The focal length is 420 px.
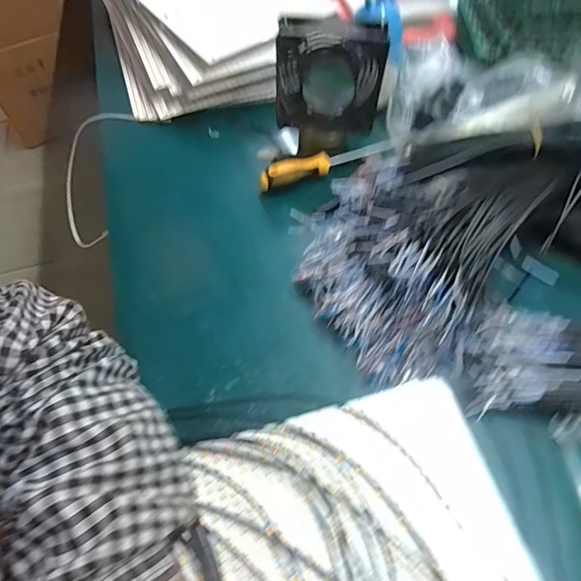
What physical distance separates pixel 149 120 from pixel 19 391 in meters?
0.423

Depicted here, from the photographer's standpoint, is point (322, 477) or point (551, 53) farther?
point (551, 53)

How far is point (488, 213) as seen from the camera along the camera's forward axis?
0.395 meters

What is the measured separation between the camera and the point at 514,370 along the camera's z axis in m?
0.360

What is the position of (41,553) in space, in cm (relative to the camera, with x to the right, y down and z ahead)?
(-14.3, 15.1, 24.1)

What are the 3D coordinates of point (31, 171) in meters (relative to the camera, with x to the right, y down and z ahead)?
(-0.936, -0.429, 1.516)

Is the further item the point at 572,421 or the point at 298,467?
the point at 572,421

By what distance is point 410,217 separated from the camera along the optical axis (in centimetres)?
39.9

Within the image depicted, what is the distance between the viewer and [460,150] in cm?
44.1

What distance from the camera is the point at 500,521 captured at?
1.037 ft

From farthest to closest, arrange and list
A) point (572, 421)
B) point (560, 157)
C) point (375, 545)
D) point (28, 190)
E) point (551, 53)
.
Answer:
point (28, 190)
point (551, 53)
point (560, 157)
point (572, 421)
point (375, 545)

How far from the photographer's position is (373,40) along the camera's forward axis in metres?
0.439

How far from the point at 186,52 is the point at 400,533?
0.586m

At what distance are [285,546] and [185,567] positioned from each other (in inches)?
2.76

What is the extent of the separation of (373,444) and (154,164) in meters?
0.435

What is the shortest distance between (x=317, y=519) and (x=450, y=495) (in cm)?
10.4

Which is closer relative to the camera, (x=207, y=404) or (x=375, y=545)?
(x=375, y=545)

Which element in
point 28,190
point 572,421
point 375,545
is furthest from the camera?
point 28,190

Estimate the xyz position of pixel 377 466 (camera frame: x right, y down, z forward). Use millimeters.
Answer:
(68, 138, 328)

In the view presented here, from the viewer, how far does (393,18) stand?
528mm

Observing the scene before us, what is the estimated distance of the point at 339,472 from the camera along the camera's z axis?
0.325 metres

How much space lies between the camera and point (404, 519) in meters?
0.309

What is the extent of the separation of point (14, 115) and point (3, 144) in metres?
0.146
